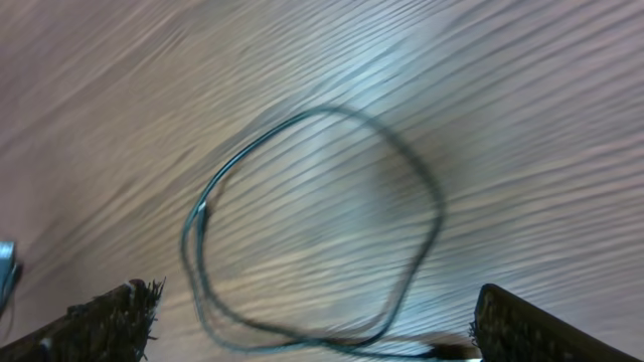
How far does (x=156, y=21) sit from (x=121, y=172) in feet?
0.46

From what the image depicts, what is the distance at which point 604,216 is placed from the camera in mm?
225

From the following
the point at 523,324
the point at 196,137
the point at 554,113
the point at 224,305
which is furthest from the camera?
the point at 224,305

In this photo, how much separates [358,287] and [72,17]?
343 mm

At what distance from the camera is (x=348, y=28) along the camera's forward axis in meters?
0.24

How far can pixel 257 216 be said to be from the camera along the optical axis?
0.28 metres

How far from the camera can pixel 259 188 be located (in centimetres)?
27.8

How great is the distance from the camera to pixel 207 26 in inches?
10.26

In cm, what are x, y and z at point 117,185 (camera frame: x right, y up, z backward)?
(-19.3, -0.6, -31.0)

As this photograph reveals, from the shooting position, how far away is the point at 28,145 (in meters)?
0.32

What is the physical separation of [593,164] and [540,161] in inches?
1.27

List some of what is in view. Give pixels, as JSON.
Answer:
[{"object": "looped cable", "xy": [322, 111]}]

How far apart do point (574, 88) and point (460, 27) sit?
0.09 meters

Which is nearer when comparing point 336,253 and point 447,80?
point 447,80

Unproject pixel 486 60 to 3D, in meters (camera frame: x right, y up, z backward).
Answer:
(0.115, 0.081, -0.223)

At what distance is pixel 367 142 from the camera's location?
0.25 meters

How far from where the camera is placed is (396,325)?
275 mm

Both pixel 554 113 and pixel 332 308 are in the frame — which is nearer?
pixel 554 113
